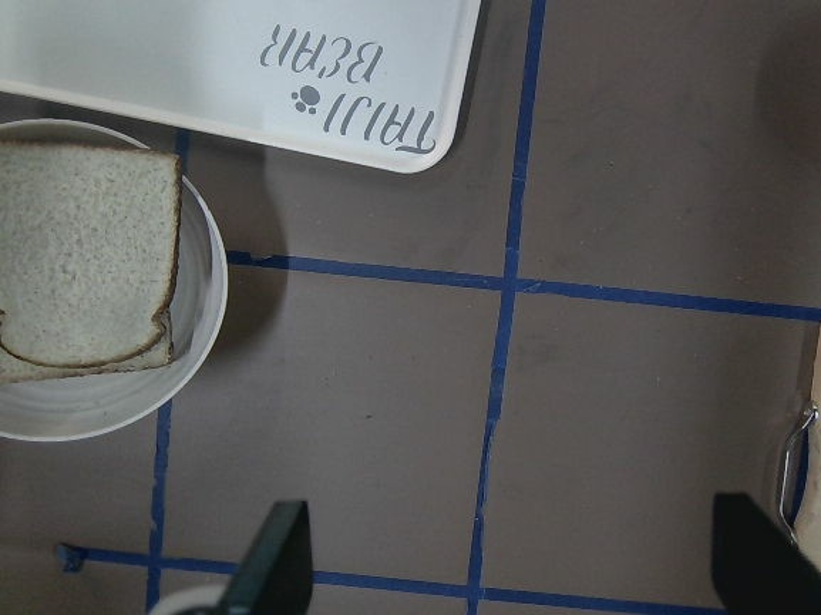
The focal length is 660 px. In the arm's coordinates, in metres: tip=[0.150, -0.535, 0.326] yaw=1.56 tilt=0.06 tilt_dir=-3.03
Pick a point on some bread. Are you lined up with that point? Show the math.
Bread: pixel (90, 215)
Where the gripper would land: (480, 337)
Gap right in the image ≈ -0.236 m
Gap up in the image ≈ 0.089 m
Image right, in the arm's axes = (cos(yaw), sin(yaw)) = (cos(1.56), sin(1.56)) = (0.011, 1.000)
Image up, in the arm's axes = (-sin(yaw), cos(yaw)) = (-1.000, 0.011)
Move = gap right * image right + gap up * image up = -0.236 * (0.011, 1.000) + 0.089 * (-1.000, 0.011) = (-0.092, -0.235) m
Goal = tip + move = (0.150, -0.535) + (-0.092, -0.235) = (0.058, -0.770) m
Length of the move = sqrt((-0.092)^2 + (-0.235)^2) = 0.252 m
Lined up (within 0.02 m)? 0.252 >= 0.02, so no
